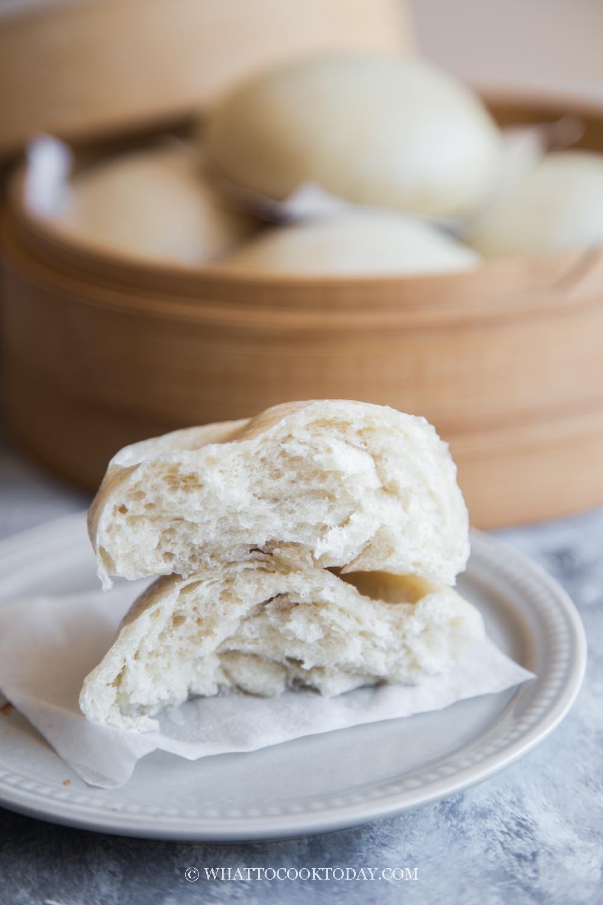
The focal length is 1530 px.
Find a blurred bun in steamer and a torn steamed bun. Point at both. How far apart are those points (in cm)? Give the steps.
Blurred bun in steamer: pixel (359, 134), depth ≈ 45.3 cm
Torn steamed bun: pixel (275, 638), depth ≈ 31.4 cm
Offset in the image plane ≈ 13.4 cm
Depth offset = 45.3 − 31.4 = 13.9 cm
Distance = √(offset in the image plane² + depth offset²) = √(13.4² + 13.9²) = 19.3 cm
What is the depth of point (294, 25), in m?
0.569
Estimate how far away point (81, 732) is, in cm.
29.5
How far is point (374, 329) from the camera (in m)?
0.394
